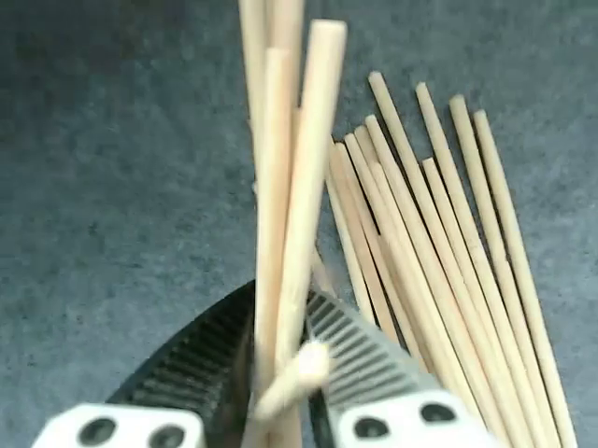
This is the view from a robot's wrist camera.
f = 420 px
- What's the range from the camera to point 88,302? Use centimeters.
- About 24.9 centimeters.
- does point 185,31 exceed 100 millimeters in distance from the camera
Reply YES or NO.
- YES
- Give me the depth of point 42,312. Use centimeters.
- 25.4 centimeters, roughly.
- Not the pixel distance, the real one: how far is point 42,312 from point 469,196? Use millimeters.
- Looks like 250 millimeters.
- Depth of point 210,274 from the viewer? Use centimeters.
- Its depth is about 23.6 centimeters.
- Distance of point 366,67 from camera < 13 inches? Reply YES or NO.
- YES
